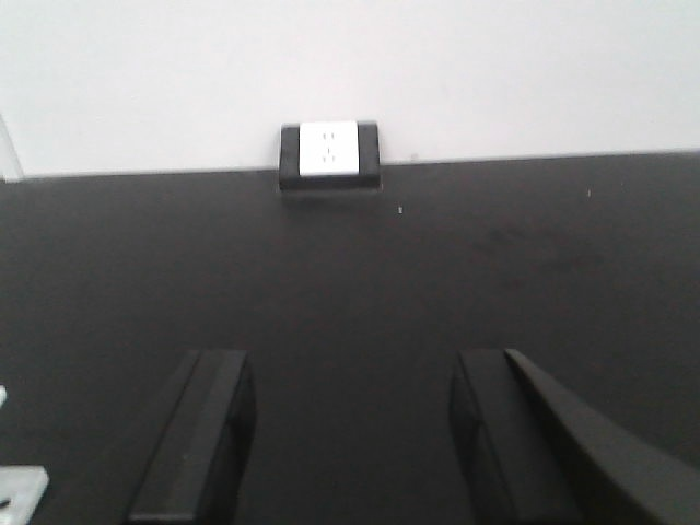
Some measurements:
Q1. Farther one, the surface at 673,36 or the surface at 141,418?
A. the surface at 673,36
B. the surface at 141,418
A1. A. the surface at 673,36

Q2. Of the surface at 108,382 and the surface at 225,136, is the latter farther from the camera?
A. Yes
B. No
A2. A. Yes

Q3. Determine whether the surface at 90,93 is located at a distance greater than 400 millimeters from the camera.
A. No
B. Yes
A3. B. Yes

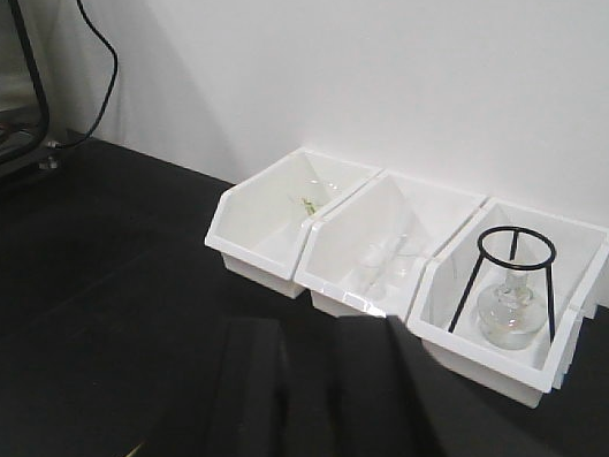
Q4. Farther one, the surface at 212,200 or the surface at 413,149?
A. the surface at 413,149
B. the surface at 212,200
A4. B. the surface at 212,200

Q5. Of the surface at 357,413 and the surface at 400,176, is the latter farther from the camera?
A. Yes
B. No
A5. A. Yes

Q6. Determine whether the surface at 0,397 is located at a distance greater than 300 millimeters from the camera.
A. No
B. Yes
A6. B. Yes

